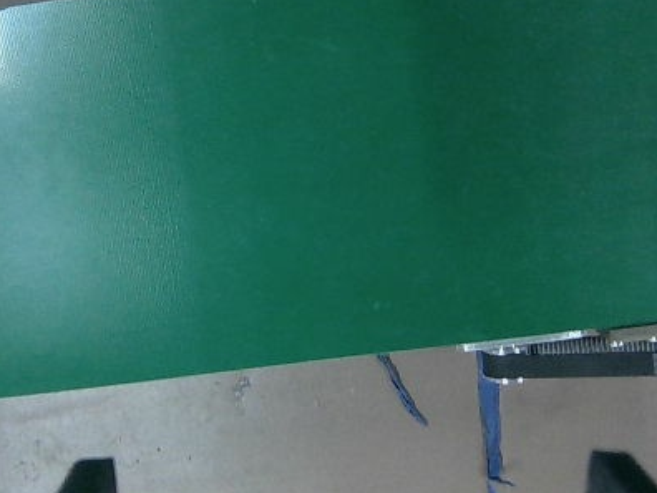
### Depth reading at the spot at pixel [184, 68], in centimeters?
28.5 centimeters

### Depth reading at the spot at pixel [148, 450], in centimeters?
38.4 centimeters

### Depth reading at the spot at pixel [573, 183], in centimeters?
28.9 centimeters

